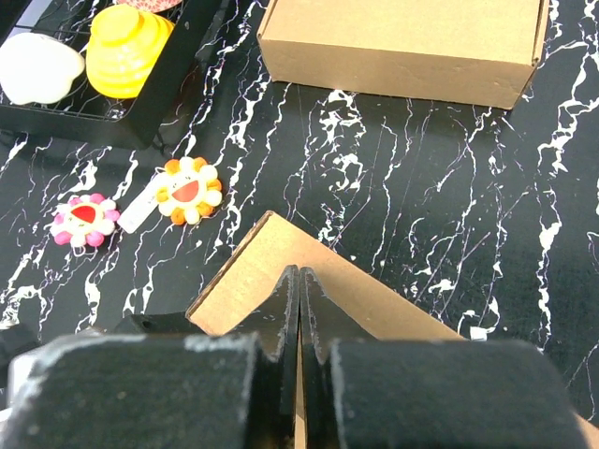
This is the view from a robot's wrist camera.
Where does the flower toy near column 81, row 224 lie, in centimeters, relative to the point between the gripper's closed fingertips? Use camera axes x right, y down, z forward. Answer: -22.8, -2.4, 22.8
